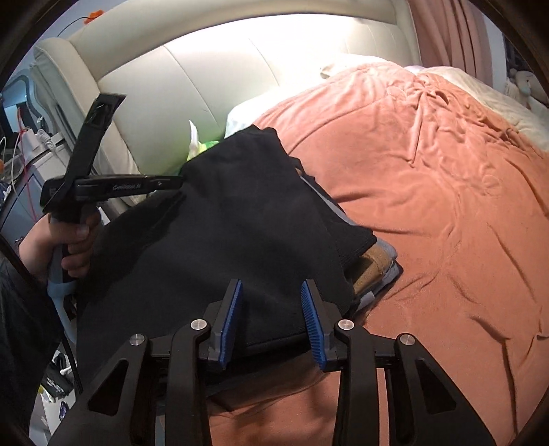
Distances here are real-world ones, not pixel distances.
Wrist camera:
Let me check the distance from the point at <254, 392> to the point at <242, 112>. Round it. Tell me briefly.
I'd say 47 centimetres.
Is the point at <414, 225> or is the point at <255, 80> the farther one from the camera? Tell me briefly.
the point at <255, 80>
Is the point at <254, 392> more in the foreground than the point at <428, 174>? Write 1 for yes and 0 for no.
1
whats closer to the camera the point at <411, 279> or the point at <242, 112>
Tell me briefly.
The point at <411, 279> is in front.
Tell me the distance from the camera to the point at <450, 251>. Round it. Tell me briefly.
Its depth is about 19 centimetres.
